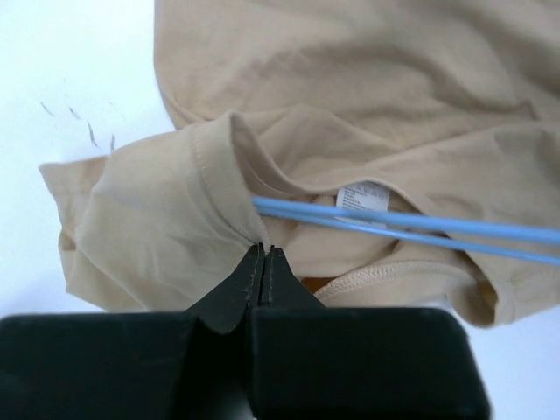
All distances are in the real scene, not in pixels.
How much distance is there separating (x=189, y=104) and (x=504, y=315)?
0.826 feet

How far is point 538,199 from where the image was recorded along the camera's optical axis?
216 millimetres

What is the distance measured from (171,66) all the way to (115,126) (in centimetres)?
6.4

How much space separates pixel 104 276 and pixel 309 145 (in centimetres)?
16.9

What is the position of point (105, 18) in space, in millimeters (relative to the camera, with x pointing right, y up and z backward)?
(-126, 135, -239)

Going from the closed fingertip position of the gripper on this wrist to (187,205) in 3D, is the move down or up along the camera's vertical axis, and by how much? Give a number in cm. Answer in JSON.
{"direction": "up", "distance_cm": 2.1}

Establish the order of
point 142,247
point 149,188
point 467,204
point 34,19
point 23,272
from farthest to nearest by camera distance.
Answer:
point 23,272 → point 34,19 → point 467,204 → point 142,247 → point 149,188

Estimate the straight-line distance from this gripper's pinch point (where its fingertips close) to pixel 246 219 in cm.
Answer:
1.8

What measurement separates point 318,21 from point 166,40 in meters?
0.104

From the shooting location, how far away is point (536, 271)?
0.220 metres

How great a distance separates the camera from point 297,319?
0.034 m

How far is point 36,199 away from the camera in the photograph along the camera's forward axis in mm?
276

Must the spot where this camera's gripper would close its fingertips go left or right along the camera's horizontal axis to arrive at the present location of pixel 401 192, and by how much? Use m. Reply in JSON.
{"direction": "right", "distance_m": 0.082}

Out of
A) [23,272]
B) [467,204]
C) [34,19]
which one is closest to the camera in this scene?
[467,204]

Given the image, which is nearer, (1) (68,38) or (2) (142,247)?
(2) (142,247)

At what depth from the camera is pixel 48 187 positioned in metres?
0.258

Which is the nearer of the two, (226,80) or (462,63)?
(462,63)

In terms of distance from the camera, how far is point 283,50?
8.72 inches

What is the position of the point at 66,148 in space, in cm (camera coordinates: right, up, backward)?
(-16.8, 4.8, -26.3)

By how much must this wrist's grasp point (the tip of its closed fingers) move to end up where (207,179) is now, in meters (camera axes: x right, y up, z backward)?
(-0.026, 0.032, -0.001)

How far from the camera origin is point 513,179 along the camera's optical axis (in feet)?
0.713

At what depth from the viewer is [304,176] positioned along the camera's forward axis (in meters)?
0.231

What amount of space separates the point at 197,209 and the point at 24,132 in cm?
20.2

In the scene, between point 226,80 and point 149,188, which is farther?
point 226,80

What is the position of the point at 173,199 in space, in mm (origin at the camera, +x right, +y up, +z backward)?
(-52, 5, -162)

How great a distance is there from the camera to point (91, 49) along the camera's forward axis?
9.65 inches
